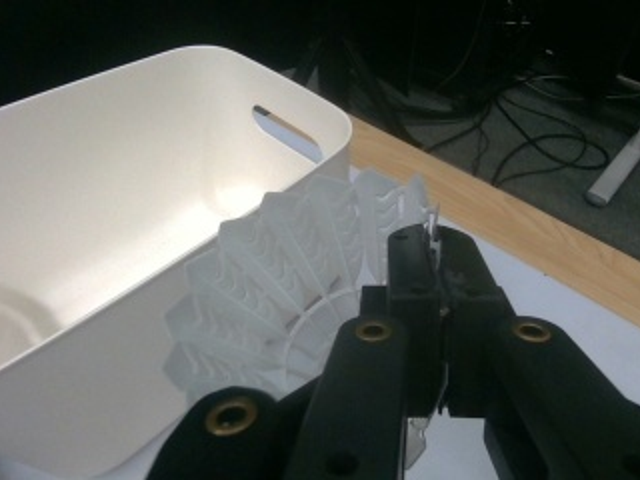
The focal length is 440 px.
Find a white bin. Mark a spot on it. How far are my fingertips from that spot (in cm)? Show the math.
Where the fingertips would meet: pixel (417, 264), depth ≈ 11.2 cm
White bin: pixel (111, 167), depth ≈ 34.2 cm
Ahead = object depth − fingertip depth = 34.2 − 11.2 = 23.0 cm
Right of the fingertips ≈ -22.4 cm
Down from the fingertips ≈ -6.4 cm
Straight-line distance = √(ahead² + right² + down²) = √(23.0² + (-22.4)² + (-6.4)²) = 32.7 cm
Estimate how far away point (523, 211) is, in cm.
47.8
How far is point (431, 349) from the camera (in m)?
0.080
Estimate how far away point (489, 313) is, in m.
0.078
